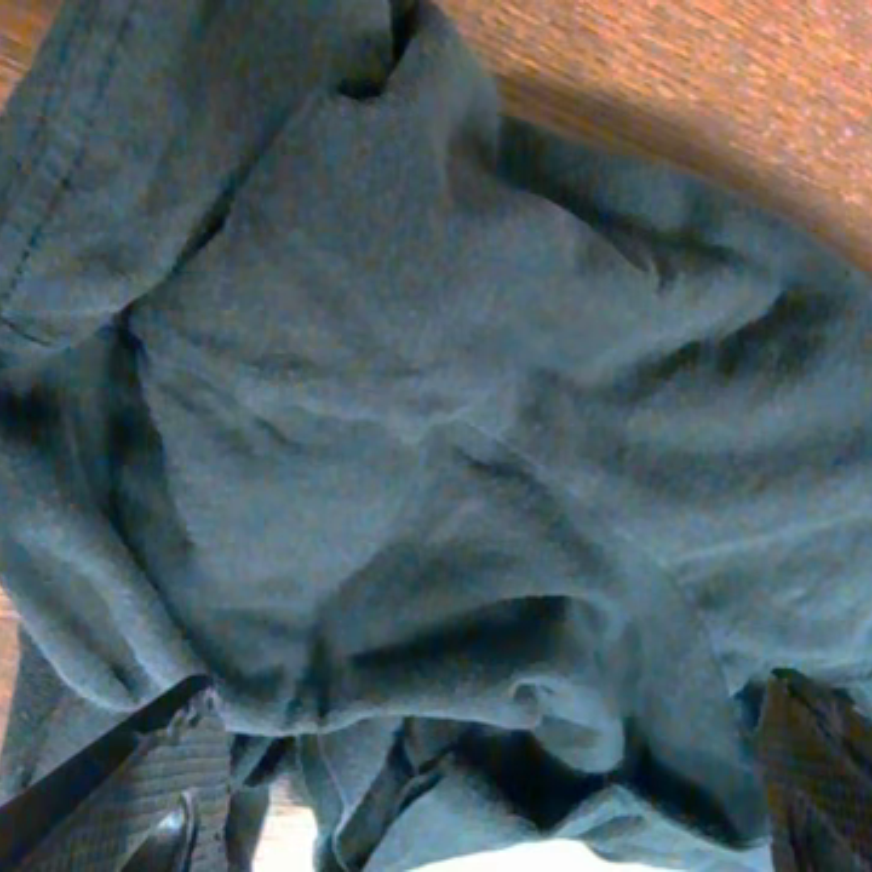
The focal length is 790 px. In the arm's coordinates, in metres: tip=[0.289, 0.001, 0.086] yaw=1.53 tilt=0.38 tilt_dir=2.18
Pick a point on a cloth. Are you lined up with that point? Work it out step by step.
Cloth: at (451, 439)
Where the gripper would land: (376, 500)
Offset right in the picture: about 0.017 m
Offset up in the picture: about 0.013 m
Picture right, in the arm's axes = (cos(yaw), sin(yaw)) = (cos(1.53), sin(1.53)) = (0.041, 0.999)
Picture up, in the arm's axes = (-sin(yaw), cos(yaw)) = (-0.999, 0.041)
Move = offset right * picture right + offset up * picture up = 0.017 * (0.041, 0.999) + 0.013 * (-0.999, 0.041) = (-0.012, 0.018) m
Target = tip + move = (0.289, 0.001) + (-0.012, 0.018) = (0.277, 0.019) m
Length of the move = sqrt((-0.012)^2 + 0.018^2) = 0.022 m
Lined up (within 0.02 m)? 0.022 >= 0.02, so no
